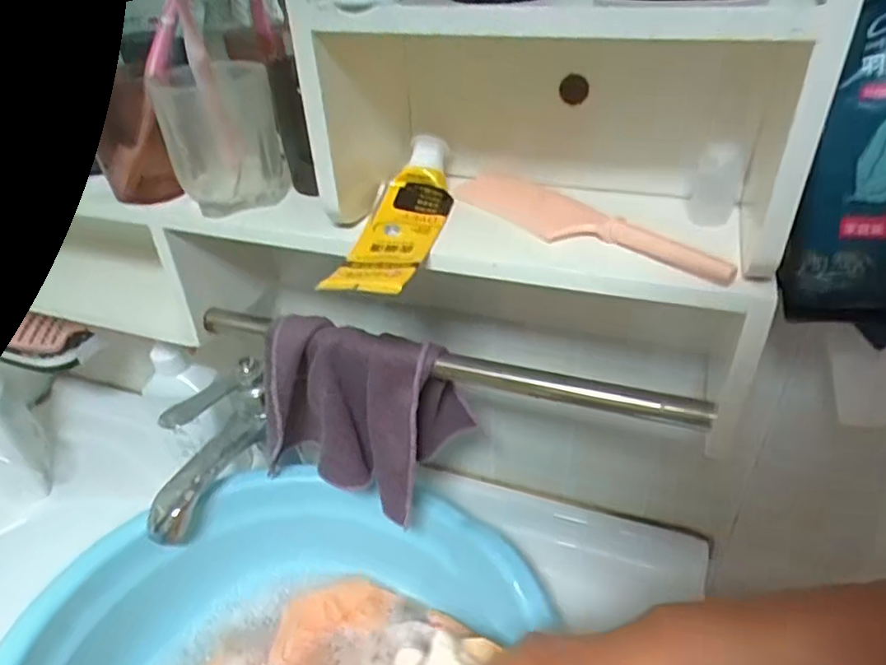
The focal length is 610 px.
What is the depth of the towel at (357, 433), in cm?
47.7
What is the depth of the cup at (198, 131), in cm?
42.0
